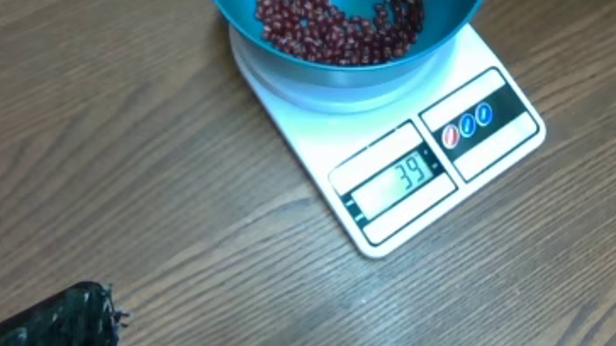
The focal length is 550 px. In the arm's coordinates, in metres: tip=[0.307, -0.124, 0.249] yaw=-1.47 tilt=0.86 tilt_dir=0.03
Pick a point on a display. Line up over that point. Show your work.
Display: pixel (406, 175)
Where the gripper would land: (343, 339)
Gap right in the picture ≈ 0.035 m
Gap up in the picture ≈ 0.097 m
Picture right, in the arm's axes = (cos(yaw), sin(yaw)) = (cos(-1.47), sin(-1.47)) = (0.101, -0.995)
Picture up, in the arm's axes = (-sin(yaw), cos(yaw)) = (0.995, 0.101)
Move = gap right × picture right + gap up × picture up = 0.035 × (0.101, -0.995) + 0.097 × (0.995, 0.101) = (0.100, -0.025) m
Goal = tip + move = (0.307, -0.124) + (0.100, -0.025) = (0.407, -0.149) m
Distance to move = √(0.100² + (-0.025)²) = 0.103 m
Lined up already (within 0.02 m)? 0.103 ≥ 0.02, so no
